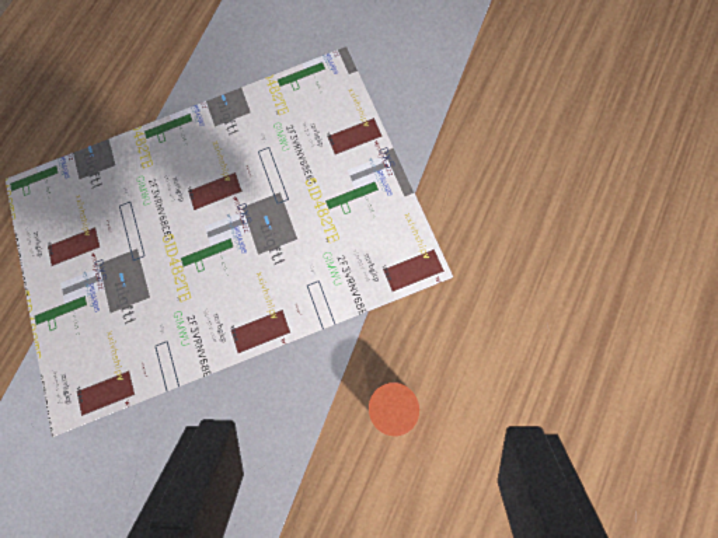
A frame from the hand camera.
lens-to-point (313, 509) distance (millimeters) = 274
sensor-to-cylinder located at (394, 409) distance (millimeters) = 250
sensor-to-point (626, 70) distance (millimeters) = 331
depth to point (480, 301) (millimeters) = 297
